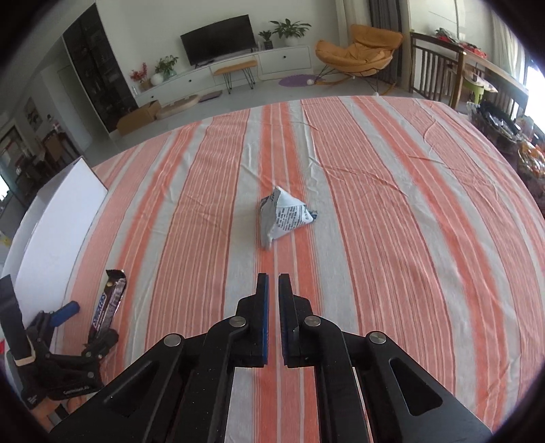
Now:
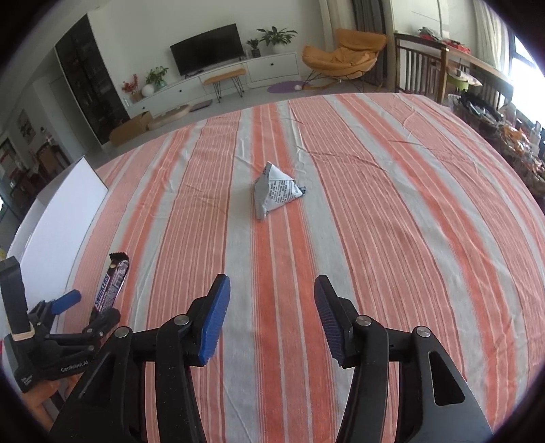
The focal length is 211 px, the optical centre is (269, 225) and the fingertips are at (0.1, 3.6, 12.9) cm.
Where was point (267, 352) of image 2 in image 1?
[265, 391]
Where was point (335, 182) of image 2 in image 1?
[350, 207]
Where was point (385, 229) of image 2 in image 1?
[399, 268]
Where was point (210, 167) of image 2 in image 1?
[213, 176]
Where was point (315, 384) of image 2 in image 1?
[309, 424]
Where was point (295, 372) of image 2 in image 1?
[291, 412]
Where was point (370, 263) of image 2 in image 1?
[380, 308]
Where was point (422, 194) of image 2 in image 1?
[441, 226]
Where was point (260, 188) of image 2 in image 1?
[267, 215]
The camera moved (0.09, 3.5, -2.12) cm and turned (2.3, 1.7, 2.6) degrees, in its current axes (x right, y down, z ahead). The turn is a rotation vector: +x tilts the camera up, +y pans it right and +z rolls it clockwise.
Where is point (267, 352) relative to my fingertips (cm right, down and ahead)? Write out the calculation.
Match in image 1: (265, 391)
Lens distortion: too large to triangulate
Depth ~ 13.6 cm
Right of the camera ~ -0.1 cm
Down from the camera ~ 9.4 cm
From the fingertips = (right, down, depth) - fingertips = (-0.1, 9.4, 13.6) - (0.1, 3.6, 12.9) = (-0.2, 5.8, 0.7) cm
Would the fingertips close on that exact spot? no
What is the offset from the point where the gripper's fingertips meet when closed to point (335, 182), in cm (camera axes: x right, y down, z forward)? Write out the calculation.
Match in image 1: (350, 207)
Lens distortion: small
Without the rotation = (350, 207) rotated by (-2.3, -1.7, -2.6) degrees = (342, 212)
Parallax in y = 212 - 182 = 30 px
Pixels from centre = 212 - 225 = -13 px
Depth = (focal length * move down - pixels from centre * move ahead) / parallax = (211 * 3.5 - (-13) * (-2.12)) / 30 = (738.5 - 27.56) / 30 = 710.94 / 30 = 23.7 cm
Right of the camera ~ 7.8 cm
Down from the camera ~ -5.1 cm
From the fingertips = (right, down, depth) - fingertips = (7.8, -5.1, 23.7) - (0.1, 3.6, 12.9) = (7.7, -8.7, 10.8) cm
Would the fingertips close on that exact spot? no
